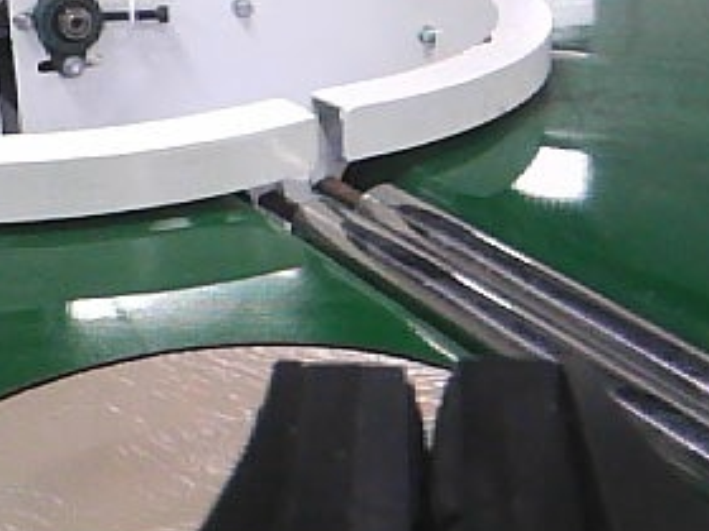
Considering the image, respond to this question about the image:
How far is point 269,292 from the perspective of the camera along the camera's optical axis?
556 mm

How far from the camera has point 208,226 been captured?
62.0 cm

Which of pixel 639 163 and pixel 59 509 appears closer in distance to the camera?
pixel 59 509

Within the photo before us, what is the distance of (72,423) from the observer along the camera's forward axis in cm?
38.5

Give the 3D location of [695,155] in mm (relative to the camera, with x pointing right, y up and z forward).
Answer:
(196, 63, 709)

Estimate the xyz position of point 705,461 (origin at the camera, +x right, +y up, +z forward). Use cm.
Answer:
(12.2, -6.8, 44.0)

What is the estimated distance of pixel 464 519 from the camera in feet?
0.31

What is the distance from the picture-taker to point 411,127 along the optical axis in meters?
0.69

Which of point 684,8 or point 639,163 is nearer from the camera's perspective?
point 639,163

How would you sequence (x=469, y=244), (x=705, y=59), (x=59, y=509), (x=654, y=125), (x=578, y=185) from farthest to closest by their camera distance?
(x=705, y=59), (x=654, y=125), (x=578, y=185), (x=469, y=244), (x=59, y=509)

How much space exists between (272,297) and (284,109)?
0.15m

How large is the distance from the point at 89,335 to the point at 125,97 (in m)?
0.64

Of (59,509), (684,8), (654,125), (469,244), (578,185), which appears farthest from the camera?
(684,8)

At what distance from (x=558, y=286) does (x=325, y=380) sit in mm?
461

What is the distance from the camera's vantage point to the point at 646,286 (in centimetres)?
56.1

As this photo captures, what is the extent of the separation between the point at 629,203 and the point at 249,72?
55.4cm

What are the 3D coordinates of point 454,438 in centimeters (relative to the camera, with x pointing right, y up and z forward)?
(0.8, -1.4, 10.4)

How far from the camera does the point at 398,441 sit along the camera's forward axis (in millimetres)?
102

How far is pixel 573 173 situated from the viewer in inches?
26.91

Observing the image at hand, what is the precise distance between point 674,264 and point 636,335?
7.5 cm

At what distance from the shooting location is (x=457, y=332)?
52.8cm

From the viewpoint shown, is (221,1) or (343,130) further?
(221,1)

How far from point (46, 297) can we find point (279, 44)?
600mm
